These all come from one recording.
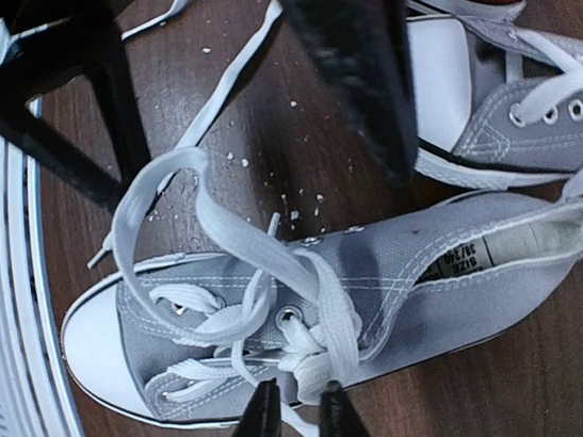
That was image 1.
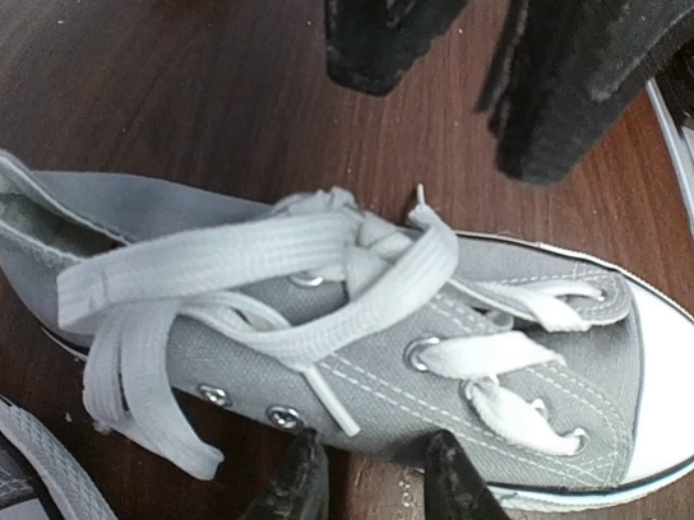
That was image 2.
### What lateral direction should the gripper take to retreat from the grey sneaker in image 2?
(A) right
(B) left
A

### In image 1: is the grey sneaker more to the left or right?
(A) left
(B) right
B

